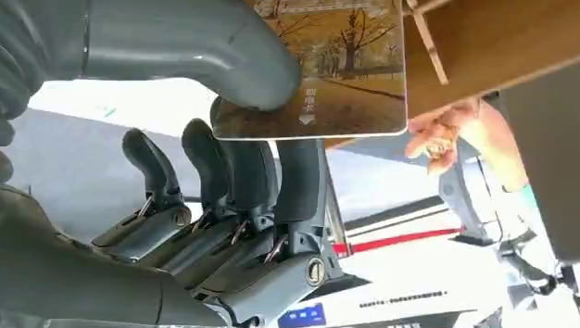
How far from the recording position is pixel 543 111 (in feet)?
1.001

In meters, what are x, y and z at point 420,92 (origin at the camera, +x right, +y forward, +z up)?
(0.074, 0.229, 0.041)

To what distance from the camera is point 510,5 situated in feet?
0.704

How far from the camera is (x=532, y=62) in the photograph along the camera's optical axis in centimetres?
20.1

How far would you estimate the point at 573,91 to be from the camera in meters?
0.298

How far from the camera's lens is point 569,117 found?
29.2 cm

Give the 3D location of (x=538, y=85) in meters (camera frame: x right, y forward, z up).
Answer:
(0.196, 0.317, 0.062)

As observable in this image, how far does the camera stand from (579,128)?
28.4cm

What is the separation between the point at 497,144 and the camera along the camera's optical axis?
71.5 centimetres

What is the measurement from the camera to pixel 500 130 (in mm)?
710

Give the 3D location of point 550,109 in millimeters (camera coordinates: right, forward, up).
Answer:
(197, 302, 41)

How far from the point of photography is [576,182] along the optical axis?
270 mm
